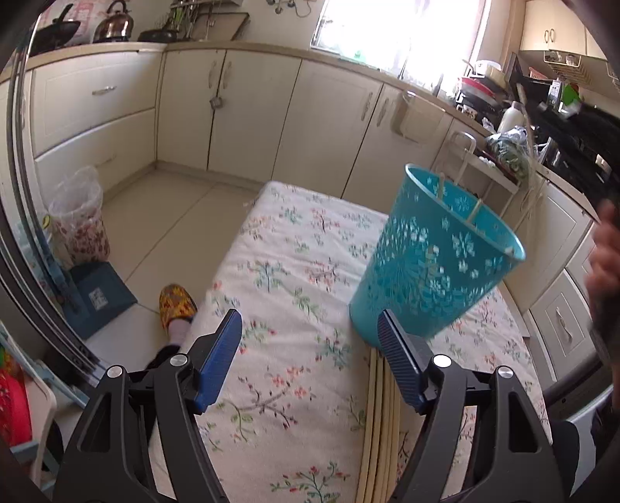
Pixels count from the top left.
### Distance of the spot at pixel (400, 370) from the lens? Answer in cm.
Approximately 8 centimeters.

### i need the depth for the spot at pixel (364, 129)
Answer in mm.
Approximately 963 millimeters.

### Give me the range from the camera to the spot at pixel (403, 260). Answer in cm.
Approximately 17 centimeters.

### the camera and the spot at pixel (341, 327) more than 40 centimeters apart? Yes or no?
No.

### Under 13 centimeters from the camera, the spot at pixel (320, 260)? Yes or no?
No.

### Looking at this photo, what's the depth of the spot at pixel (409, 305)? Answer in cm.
Approximately 18 centimeters.

